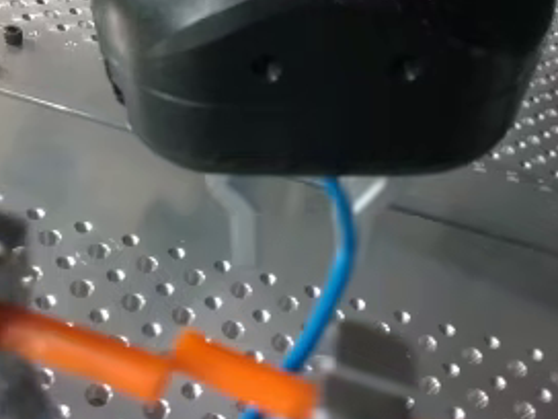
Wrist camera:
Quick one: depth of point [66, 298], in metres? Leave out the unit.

0.231

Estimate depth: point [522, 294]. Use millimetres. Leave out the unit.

299

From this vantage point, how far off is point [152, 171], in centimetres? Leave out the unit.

29.0

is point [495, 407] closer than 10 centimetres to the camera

No

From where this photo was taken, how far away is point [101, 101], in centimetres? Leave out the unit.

31.6

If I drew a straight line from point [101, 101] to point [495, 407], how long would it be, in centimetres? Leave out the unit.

23.0

